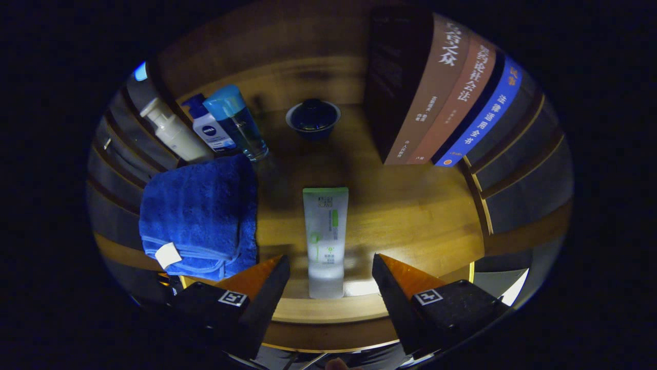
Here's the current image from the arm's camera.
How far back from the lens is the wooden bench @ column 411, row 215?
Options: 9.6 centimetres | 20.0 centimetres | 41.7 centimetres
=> 20.0 centimetres
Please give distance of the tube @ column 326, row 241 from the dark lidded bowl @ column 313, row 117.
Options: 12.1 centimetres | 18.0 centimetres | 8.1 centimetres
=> 18.0 centimetres
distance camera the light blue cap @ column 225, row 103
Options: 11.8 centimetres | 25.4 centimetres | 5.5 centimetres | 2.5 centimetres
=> 11.8 centimetres
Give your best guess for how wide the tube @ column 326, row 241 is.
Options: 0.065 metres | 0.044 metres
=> 0.044 metres
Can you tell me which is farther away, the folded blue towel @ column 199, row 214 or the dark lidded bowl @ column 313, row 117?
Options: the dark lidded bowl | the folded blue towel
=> the dark lidded bowl
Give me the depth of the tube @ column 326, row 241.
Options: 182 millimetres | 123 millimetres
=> 182 millimetres
